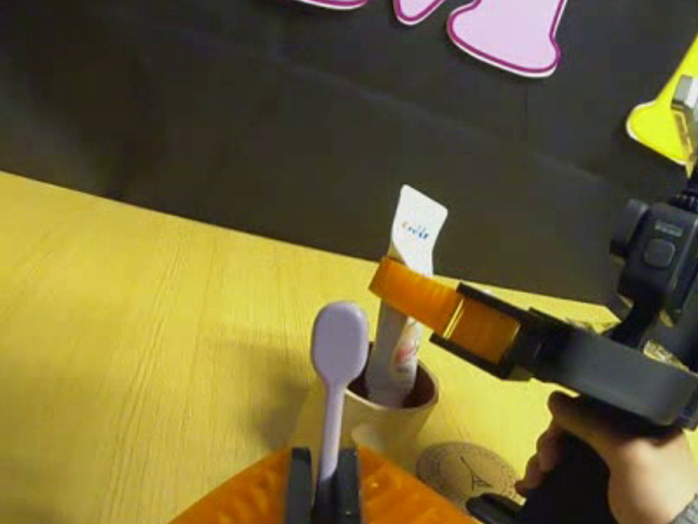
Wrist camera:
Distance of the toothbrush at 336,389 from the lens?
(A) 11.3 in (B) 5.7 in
B
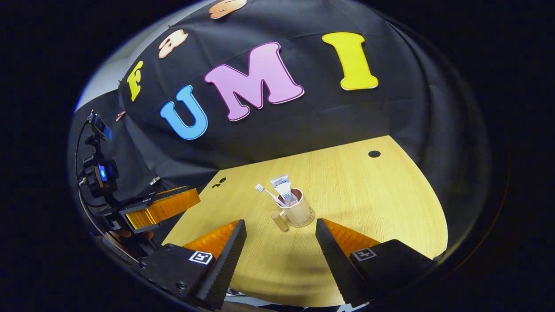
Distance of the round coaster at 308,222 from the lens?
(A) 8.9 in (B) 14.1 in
B
